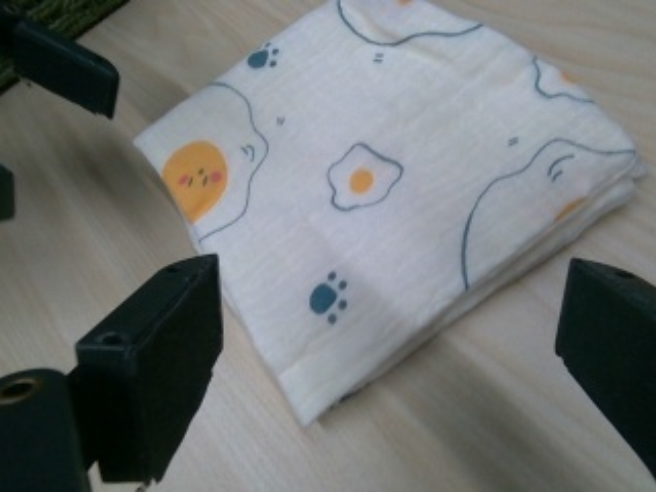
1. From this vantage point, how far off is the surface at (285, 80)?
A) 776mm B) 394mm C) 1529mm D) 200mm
D)
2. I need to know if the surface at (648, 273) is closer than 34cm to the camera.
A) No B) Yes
B)
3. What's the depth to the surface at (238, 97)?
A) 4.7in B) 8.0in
B)
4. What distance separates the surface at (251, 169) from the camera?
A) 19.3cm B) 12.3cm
A)
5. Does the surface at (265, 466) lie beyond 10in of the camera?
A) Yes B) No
B)
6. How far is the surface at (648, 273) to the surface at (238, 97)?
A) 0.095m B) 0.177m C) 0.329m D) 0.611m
B)
